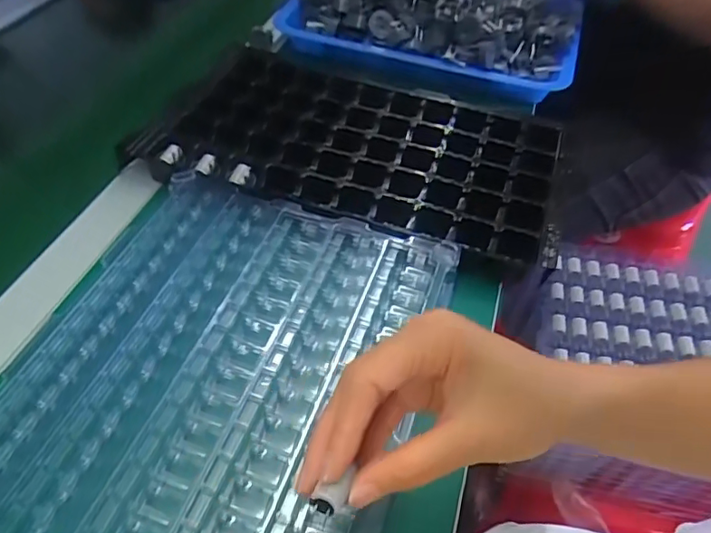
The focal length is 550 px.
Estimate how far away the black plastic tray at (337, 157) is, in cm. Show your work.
Opposite edges: (118, 146), (556, 247)
Real span: about 39.9 cm
Apparent span = sqrt((556 - 118)^2 + (247 - 146)^2) = 449 px
Distance = focal length * real span / apparent span = 550 * 39.9 / 449 = 48.9 cm
